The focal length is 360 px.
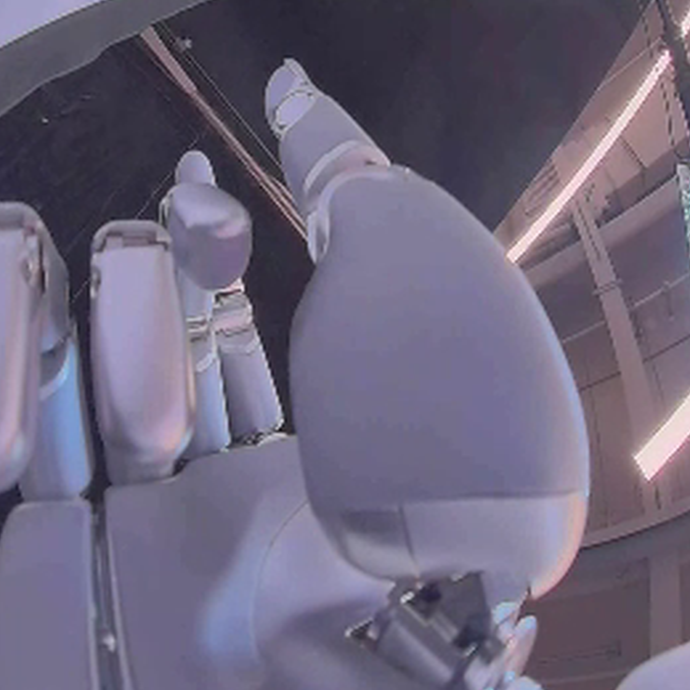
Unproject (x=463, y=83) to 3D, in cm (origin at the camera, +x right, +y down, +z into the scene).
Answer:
(37.4, -59.5, 92.1)

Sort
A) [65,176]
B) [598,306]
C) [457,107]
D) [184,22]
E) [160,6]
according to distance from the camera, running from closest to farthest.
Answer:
[160,6] → [65,176] → [184,22] → [457,107] → [598,306]

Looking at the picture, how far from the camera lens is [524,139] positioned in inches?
40.92

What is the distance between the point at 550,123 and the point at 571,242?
1997 millimetres

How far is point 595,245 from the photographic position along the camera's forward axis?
7.873 ft

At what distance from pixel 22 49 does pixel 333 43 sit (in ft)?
2.778

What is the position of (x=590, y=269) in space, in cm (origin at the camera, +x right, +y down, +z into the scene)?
(189.8, -34.9, 244.0)

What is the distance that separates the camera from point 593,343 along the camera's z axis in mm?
2324

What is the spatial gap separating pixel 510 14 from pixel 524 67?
0.142 metres

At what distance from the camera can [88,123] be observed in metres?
0.562

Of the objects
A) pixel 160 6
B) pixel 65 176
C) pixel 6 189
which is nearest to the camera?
pixel 160 6

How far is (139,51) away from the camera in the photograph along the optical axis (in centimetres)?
61.3

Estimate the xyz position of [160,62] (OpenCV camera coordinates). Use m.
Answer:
(-0.436, -0.525, 0.659)

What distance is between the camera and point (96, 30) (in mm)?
232

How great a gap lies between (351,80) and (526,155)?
63.8 centimetres

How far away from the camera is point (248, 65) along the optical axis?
0.826 metres

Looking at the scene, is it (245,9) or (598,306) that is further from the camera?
(598,306)

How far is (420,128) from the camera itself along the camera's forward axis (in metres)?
0.974

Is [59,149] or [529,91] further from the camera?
[529,91]

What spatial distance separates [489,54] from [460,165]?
0.294m

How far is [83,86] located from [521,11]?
4.006 feet

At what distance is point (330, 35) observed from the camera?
0.807 metres

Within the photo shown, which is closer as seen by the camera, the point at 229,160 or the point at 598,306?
the point at 229,160
